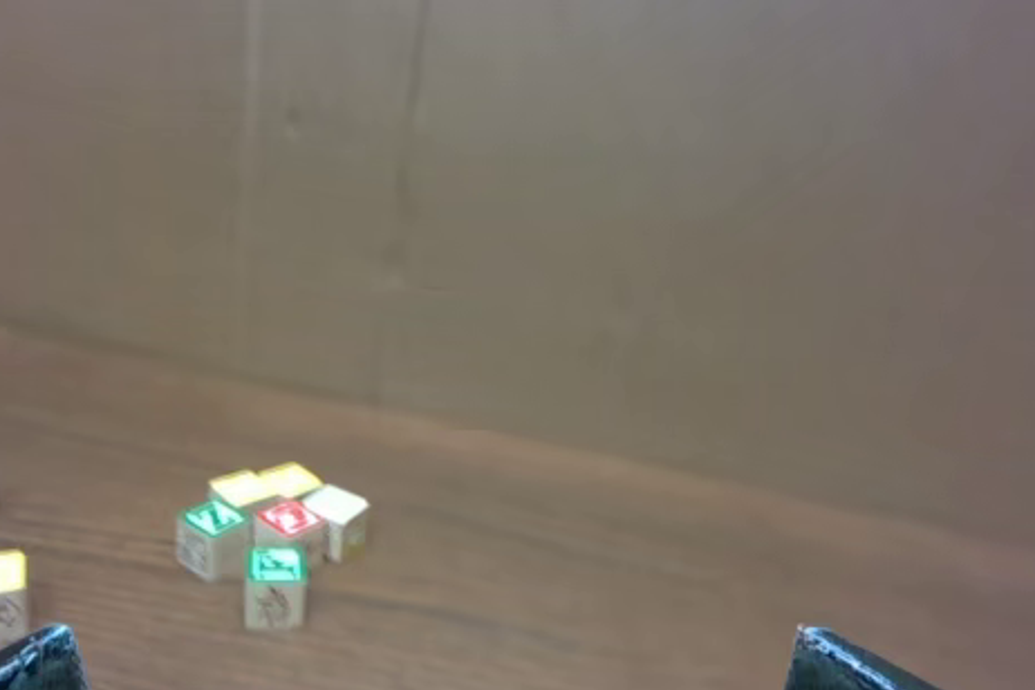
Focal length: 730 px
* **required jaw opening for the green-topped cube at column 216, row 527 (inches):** 1.6
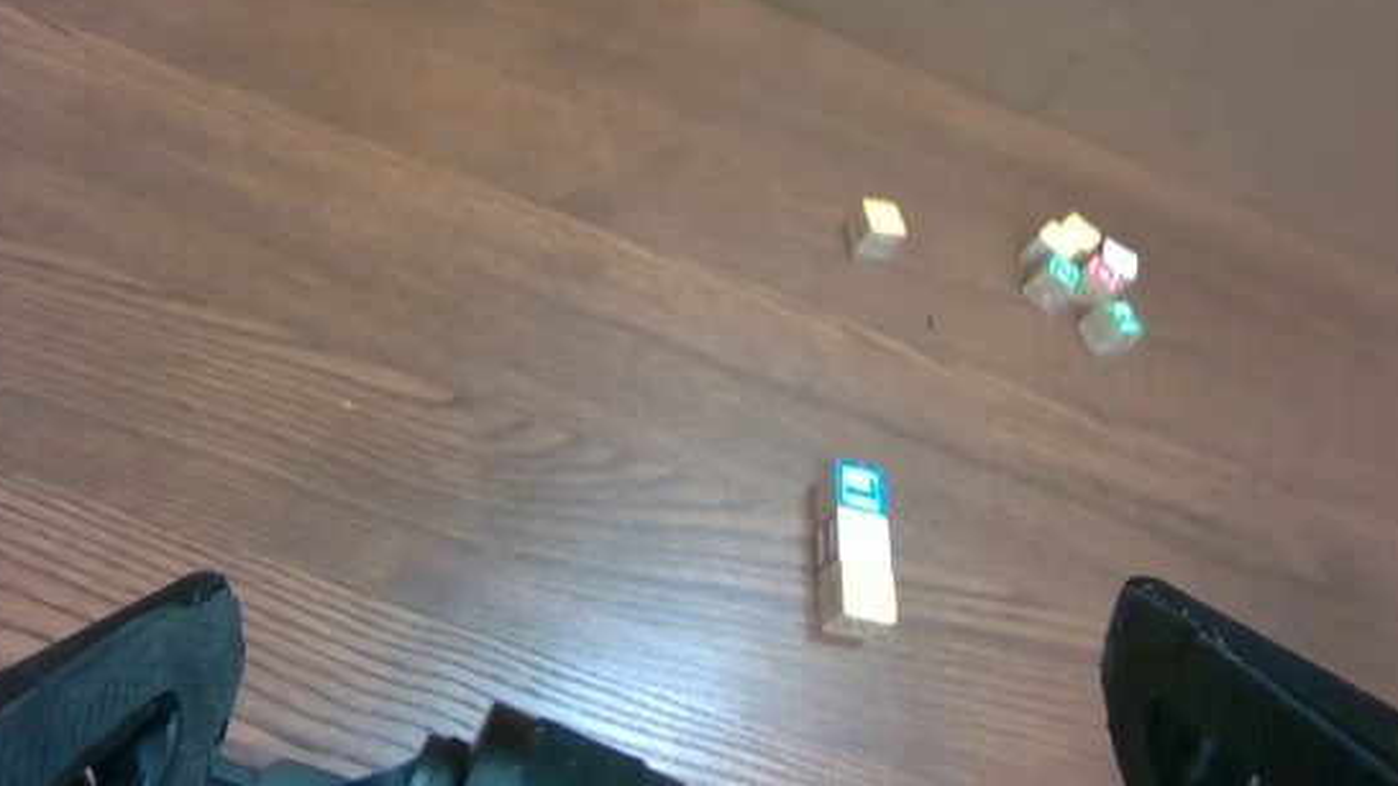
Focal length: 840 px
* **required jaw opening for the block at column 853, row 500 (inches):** 1.6
